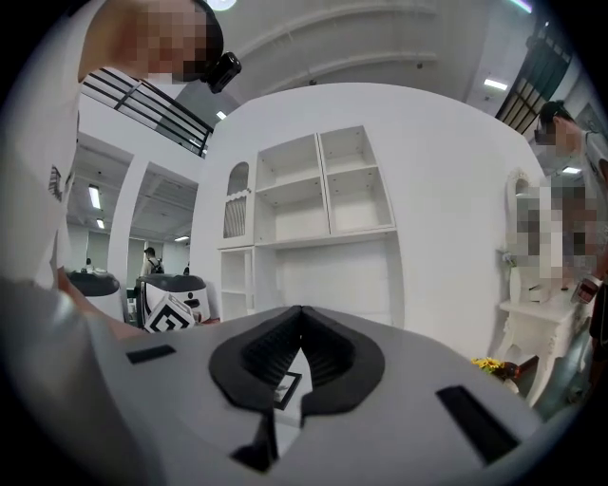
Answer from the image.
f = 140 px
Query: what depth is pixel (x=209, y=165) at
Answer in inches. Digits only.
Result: 66.2
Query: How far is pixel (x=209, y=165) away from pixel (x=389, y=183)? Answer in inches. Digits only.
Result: 86.3
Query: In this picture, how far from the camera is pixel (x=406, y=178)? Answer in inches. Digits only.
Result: 28.9
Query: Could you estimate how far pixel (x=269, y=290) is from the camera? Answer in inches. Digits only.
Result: 32.0
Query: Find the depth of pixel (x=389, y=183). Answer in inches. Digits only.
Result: 30.3
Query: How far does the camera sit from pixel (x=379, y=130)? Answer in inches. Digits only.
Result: 32.8
